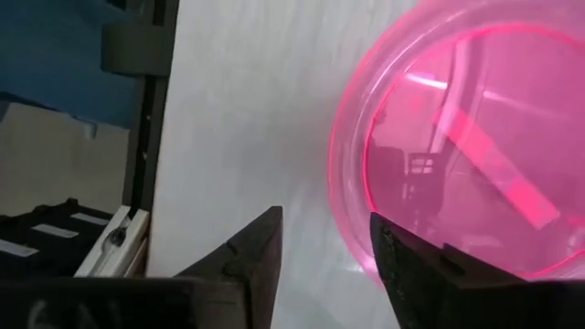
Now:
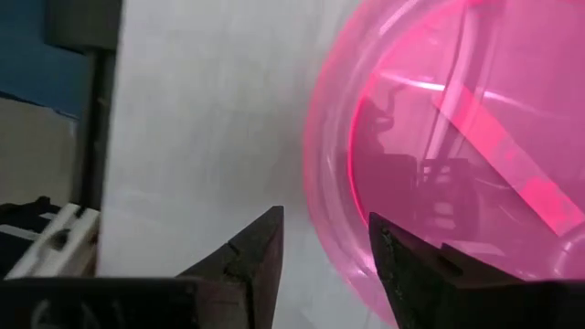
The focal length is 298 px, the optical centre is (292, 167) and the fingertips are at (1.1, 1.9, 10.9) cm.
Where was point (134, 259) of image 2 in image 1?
[180, 251]
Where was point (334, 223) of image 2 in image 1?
[351, 214]
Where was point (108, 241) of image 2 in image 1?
[157, 236]
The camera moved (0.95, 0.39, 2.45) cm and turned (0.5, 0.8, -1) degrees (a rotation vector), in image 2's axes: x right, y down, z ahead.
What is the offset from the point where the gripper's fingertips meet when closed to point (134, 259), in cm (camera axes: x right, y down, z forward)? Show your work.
Match in image 1: (180, 251)
Lens distortion: small
Corrected for the turn = (180, 251) rotated by (-0.5, -0.8, 1) degrees = (173, 252)
Disparity in x = 173 - 134 = 39 px
Pixels from centre = 173 - 292 = -119 px
Depth = (focal length × move right - pixels from centre × move ahead) / disparity = (298 × 0.95 - (-119) × 2.45) / 39 = (283.1 - (-291.55)) / 39 = 574.65 / 39 = 14.7 cm
Right of the camera = (x - centre x) × depth / focal length = (134 - 292) × 14.7 / 298 = -7.8 cm
Down from the camera = (y - centre y) × depth / focal length = (259 - 167) × 14.7 / 298 = 4.5 cm
From the fingertips = (right, down, depth) - fingertips = (-7.8, 4.5, 14.7) - (1.1, 1.9, 10.9) = (-8.9, 2.6, 3.8) cm
Would closing now pinch that exact spot? no
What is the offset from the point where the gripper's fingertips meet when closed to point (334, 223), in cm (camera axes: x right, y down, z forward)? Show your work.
Match in image 1: (351, 214)
Lens distortion: small, but there's too little parallax to triangulate reliably
Depth by eye ≈ 12.5 cm
Right of the camera = (x - centre x) × depth / focal length = (334 - 292) × 12.5 / 298 = 1.8 cm
Down from the camera = (y - centre y) × depth / focal length = (223 - 167) × 12.5 / 298 = 2.3 cm
From the fingertips = (right, down, depth) - fingertips = (1.8, 2.3, 12.5) - (1.1, 1.9, 10.9) = (0.7, 0.4, 1.6) cm
Would closing now pinch that exact spot? maybe
